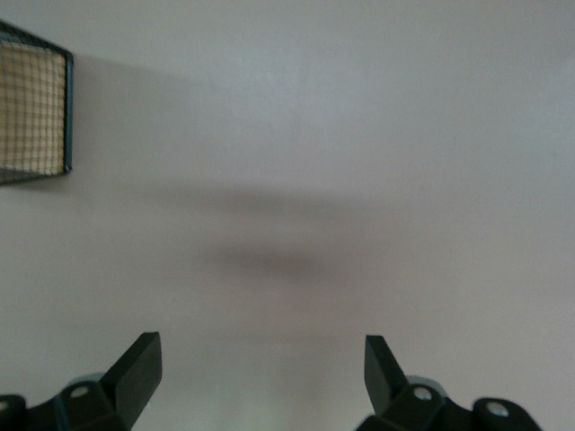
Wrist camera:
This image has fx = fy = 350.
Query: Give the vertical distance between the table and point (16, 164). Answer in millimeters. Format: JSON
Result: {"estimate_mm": 72}
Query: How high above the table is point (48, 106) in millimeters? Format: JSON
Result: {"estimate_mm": 35}
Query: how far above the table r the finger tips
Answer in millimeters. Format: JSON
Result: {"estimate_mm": 343}
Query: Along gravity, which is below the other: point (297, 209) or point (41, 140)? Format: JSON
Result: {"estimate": "point (297, 209)"}
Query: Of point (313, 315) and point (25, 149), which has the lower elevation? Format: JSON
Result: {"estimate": "point (313, 315)"}
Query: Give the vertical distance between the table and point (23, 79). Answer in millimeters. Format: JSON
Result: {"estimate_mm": 71}
